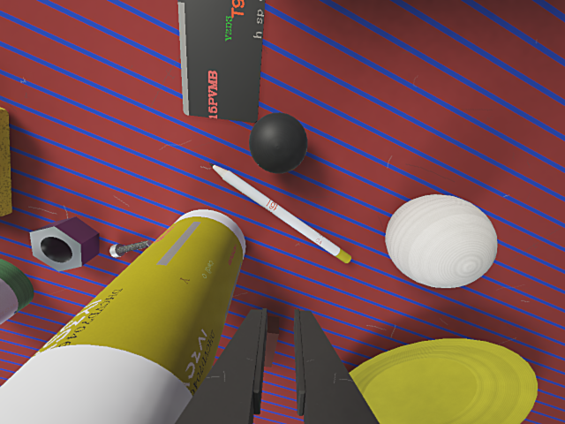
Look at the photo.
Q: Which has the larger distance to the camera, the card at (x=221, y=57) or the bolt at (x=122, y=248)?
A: bolt
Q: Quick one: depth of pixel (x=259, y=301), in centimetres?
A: 23.3
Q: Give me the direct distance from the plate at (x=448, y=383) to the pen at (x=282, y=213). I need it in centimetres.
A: 29.8
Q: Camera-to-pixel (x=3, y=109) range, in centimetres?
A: 16.3
